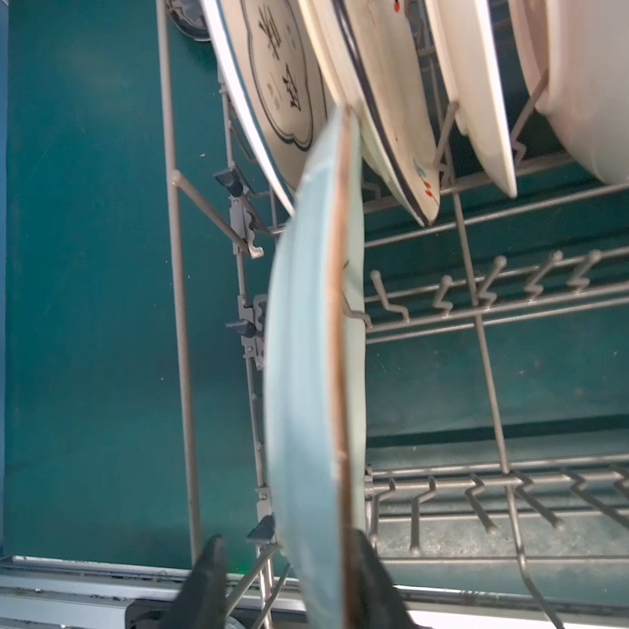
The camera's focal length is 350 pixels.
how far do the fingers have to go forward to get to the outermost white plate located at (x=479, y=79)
Approximately 11.7 centimetres
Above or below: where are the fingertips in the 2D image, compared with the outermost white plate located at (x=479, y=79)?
Below
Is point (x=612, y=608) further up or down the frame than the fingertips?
Down
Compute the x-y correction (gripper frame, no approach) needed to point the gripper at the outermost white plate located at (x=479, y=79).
Right by 8.5 centimetres, up by 11.6 centimetres
